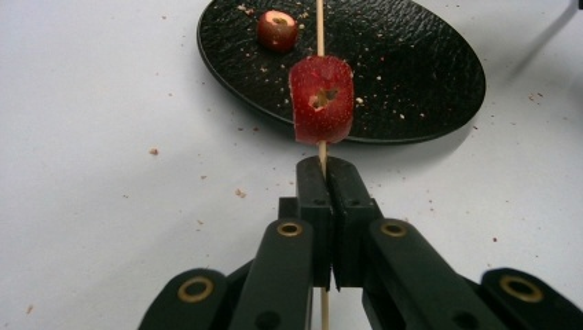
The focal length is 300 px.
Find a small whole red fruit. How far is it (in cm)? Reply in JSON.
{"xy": [275, 25], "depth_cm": 20.7}
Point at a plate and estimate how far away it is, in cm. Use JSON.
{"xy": [420, 79], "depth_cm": 21.9}
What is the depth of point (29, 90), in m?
0.180
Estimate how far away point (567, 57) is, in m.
0.295
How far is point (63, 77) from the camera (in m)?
0.190
